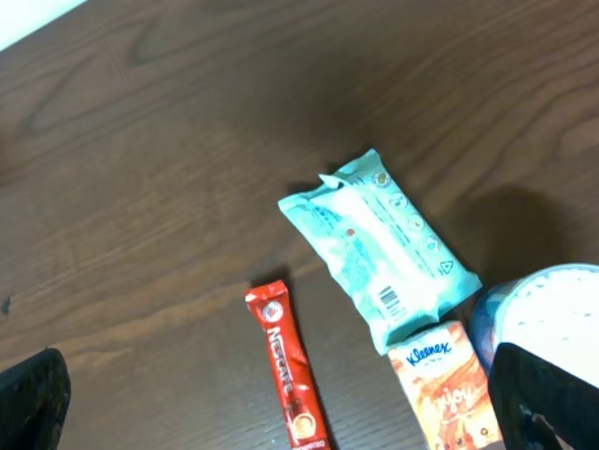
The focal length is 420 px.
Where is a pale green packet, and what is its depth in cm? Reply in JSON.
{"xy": [402, 277], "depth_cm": 29.2}
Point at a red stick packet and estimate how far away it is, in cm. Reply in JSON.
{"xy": [267, 298], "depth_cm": 32.4}
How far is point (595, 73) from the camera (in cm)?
30.7
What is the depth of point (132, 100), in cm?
39.8
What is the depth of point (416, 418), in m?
0.293
